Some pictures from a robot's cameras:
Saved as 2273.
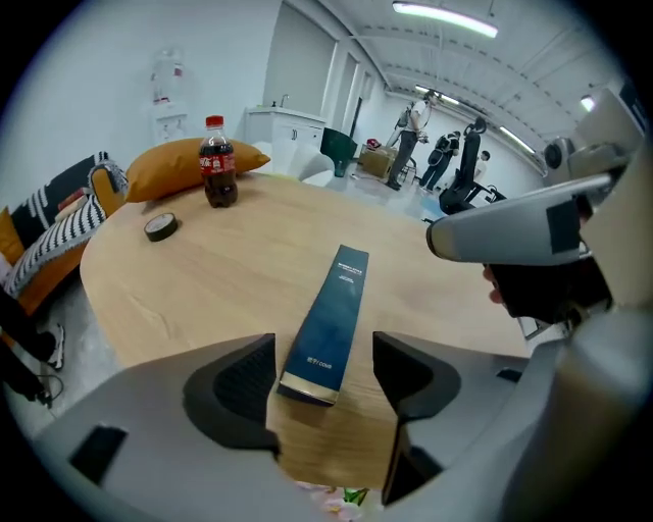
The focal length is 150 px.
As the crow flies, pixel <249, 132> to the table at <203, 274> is 1.94 m.
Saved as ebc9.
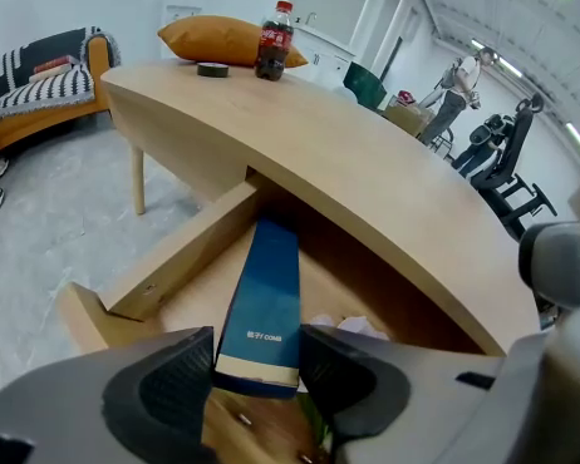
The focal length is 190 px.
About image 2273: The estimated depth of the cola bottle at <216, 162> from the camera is 0.19 m.
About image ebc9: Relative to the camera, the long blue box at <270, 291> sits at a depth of 0.11 m.
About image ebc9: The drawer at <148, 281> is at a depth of 0.10 m.
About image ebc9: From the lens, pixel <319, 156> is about 0.15 m away.
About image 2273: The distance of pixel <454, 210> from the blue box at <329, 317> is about 1.47 m.
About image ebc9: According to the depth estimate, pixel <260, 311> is 0.10 m from the camera.
